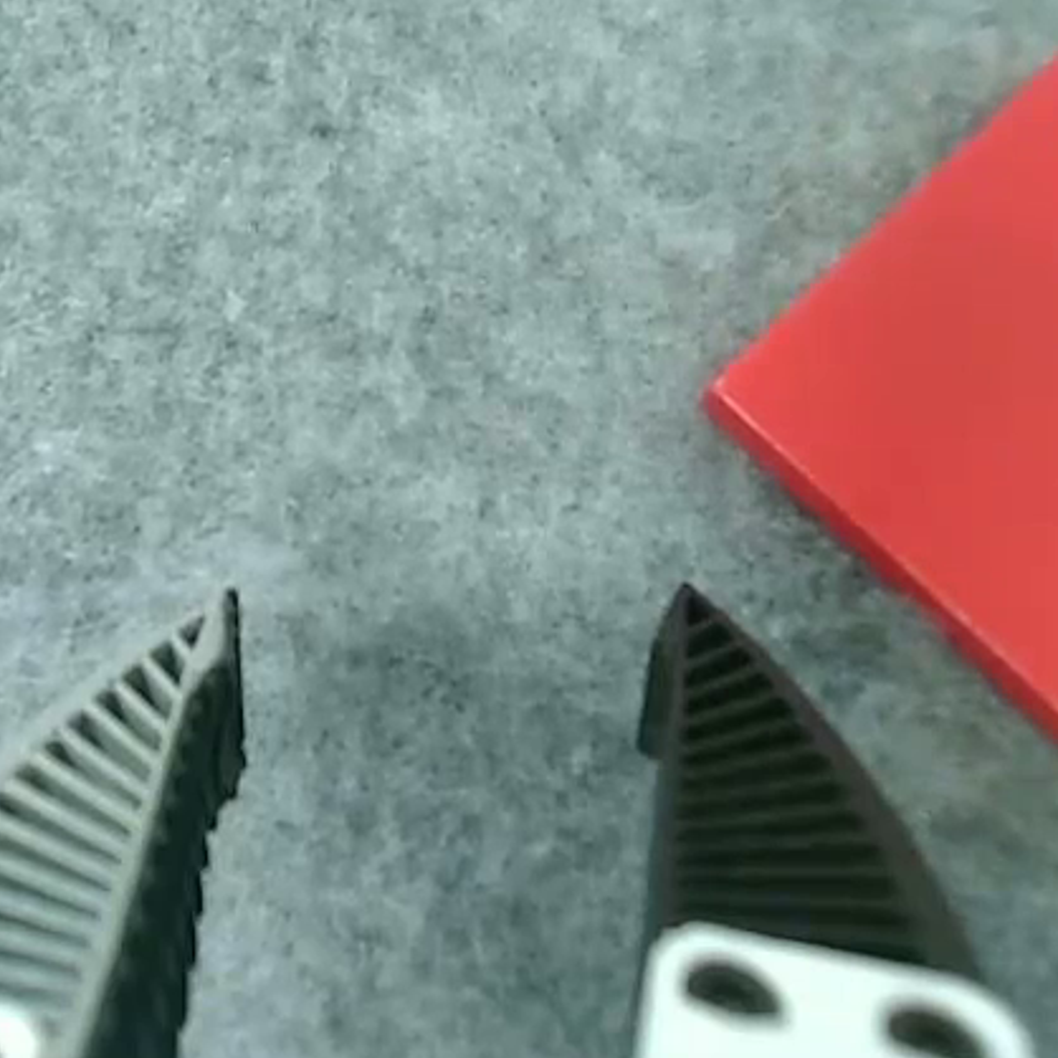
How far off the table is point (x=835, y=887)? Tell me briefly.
Point (x=835, y=887) is 5.9 cm above the table.
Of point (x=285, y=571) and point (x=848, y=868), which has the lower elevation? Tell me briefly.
The one that's lower is point (x=285, y=571).
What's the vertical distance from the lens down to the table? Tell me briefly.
The camera is 15.1 cm above the table.
